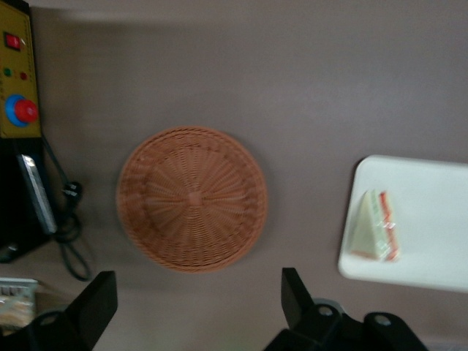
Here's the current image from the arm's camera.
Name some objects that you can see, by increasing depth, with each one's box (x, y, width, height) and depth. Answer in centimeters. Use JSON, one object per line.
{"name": "yellow and black machine", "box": [0, 0, 91, 280], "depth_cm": 54.7}
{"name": "white tray", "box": [339, 156, 129, 136], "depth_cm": 58.6}
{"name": "brown wicker basket", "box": [117, 127, 151, 146], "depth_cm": 59.3}
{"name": "wrapped sandwich", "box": [350, 190, 50, 71], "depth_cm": 59.5}
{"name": "clear plastic food package", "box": [0, 278, 38, 55], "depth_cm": 65.1}

